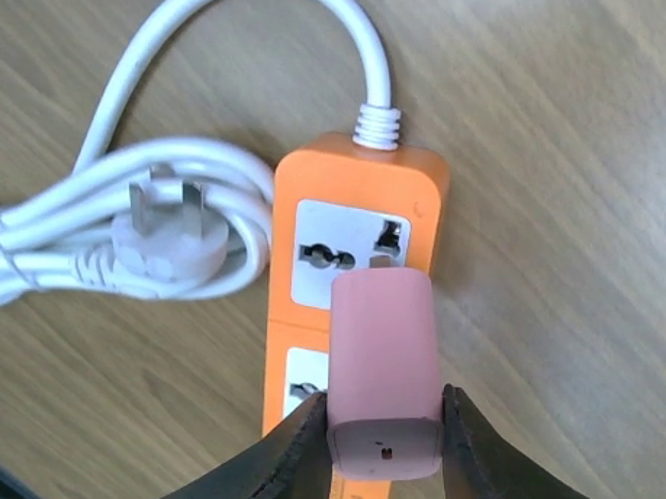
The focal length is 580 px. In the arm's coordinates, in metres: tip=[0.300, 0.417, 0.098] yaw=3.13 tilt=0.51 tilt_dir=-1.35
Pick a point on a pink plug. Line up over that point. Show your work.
Pink plug: at (385, 377)
Where the gripper would land: (389, 402)
Error right in the image ~ 0.001 m
Error up in the image ~ 0.012 m
Image right, in the arm's axes = (cos(yaw), sin(yaw)) = (cos(3.13), sin(3.13)) = (-1.000, 0.012)
Image up, in the arm's axes = (-sin(yaw), cos(yaw)) = (-0.012, -1.000)
Move = error right * image right + error up * image up = 0.001 * (-1.000, 0.012) + 0.012 * (-0.012, -1.000) = (-0.001, -0.012) m
Goal = tip + move = (0.300, 0.417) + (-0.001, -0.012) = (0.299, 0.405) m
Distance to move = sqrt((-0.001)**2 + (-0.012)**2) = 0.012 m
Lined up before the move (within 0.02 m)? 0.012 < 0.02, so yes
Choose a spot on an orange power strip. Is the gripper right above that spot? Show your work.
Orange power strip: at (353, 203)
Where the gripper would land: (389, 402)
Error right in the image ~ -0.014 m
Error up in the image ~ 0.046 m
Image right, in the arm's axes = (cos(yaw), sin(yaw)) = (cos(3.13), sin(3.13)) = (-1.000, 0.012)
Image up, in the arm's axes = (-sin(yaw), cos(yaw)) = (-0.012, -1.000)
Move = error right * image right + error up * image up = -0.014 * (-1.000, 0.012) + 0.046 * (-0.012, -1.000) = (0.013, -0.046) m
Goal = tip + move = (0.300, 0.417) + (0.013, -0.046) = (0.313, 0.371) m
Distance to move = sqrt(0.013**2 + (-0.046)**2) = 0.048 m
Lined up (within 0.02 m)? 0.048 >= 0.02, so no
